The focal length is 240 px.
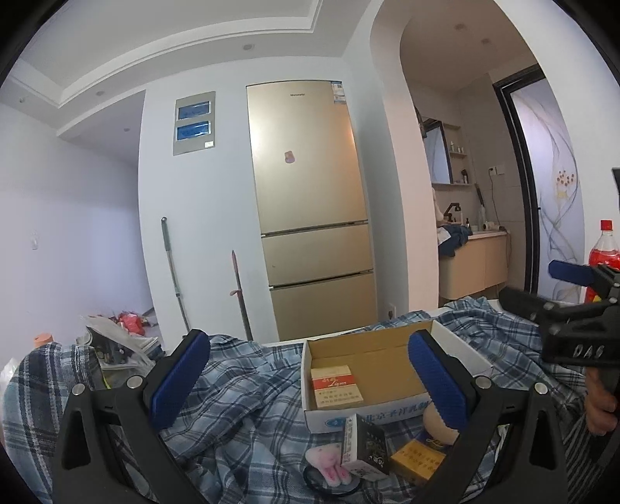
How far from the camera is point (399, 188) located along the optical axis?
1254mm

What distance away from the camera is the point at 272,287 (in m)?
1.117

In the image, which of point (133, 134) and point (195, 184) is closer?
point (195, 184)

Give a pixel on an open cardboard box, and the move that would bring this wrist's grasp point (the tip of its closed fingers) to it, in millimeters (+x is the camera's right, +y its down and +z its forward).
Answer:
(372,345), offset (110, 113, 262)

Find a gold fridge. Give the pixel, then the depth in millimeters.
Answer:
(310, 209), 1098 millimeters

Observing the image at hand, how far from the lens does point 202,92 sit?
136.2 centimetres

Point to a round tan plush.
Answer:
[436, 425]

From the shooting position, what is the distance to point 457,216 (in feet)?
5.471

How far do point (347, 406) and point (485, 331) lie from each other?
298 mm

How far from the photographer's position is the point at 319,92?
1031 mm

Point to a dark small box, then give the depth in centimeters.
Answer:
[368,446], 16.0 centimeters

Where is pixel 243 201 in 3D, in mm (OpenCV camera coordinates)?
(-452, -403, 1532)

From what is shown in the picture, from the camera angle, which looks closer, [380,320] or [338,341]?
[338,341]

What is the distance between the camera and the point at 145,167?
4.497 ft

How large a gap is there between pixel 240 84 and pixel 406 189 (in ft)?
4.775

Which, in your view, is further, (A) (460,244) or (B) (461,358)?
(A) (460,244)

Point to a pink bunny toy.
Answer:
[329, 463]

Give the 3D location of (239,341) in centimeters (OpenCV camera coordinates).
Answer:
(-14.3, 16.1, 44.8)

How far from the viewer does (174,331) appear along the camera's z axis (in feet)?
5.070

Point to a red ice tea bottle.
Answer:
(603, 252)

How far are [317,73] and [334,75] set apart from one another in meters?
0.150

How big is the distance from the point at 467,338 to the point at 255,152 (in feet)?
3.573

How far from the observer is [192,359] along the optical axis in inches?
3.43
